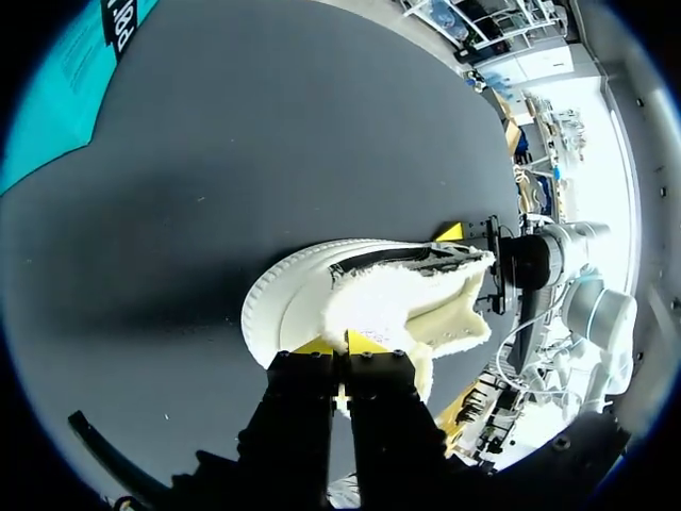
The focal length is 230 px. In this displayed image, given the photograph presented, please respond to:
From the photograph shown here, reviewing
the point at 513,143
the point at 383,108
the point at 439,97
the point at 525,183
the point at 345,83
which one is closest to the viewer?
the point at 345,83

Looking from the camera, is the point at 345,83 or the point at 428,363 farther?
the point at 345,83

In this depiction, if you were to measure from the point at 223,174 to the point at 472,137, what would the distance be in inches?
16.39

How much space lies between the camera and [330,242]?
182 mm

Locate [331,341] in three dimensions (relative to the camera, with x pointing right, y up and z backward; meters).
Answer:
(-0.005, -0.042, -0.098)

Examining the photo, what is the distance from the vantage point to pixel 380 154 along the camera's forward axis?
213 mm

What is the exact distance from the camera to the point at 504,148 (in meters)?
0.459

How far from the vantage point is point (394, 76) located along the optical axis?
227 millimetres

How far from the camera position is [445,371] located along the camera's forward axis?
0.988ft

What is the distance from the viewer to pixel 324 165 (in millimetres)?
180

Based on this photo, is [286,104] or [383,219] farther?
[383,219]

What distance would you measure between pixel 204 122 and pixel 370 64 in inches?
8.23

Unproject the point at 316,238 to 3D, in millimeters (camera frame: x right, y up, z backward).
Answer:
(-21, 9, -179)

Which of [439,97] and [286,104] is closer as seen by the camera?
[286,104]

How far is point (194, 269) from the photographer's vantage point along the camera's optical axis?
130 mm

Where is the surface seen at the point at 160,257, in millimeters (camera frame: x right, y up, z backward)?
(-124, -5, -116)

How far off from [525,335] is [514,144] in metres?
1.200

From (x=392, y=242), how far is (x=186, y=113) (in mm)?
208

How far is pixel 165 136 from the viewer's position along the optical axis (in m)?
0.111

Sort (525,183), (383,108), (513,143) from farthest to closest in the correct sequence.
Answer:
1. (513,143)
2. (525,183)
3. (383,108)

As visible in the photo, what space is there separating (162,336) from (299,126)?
0.199 metres

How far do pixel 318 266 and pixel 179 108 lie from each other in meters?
0.168

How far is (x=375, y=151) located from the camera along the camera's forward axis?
0.685 feet
